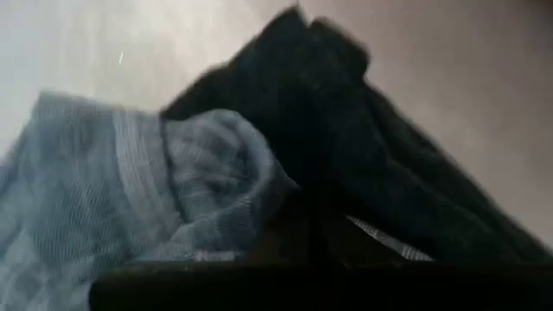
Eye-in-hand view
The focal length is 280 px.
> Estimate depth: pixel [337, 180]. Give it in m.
0.122
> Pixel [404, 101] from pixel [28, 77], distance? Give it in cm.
19.5
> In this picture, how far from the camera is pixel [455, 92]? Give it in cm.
12.7
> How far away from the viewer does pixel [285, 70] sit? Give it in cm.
13.1
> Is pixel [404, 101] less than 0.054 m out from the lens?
No
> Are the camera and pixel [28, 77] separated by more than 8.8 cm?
Yes
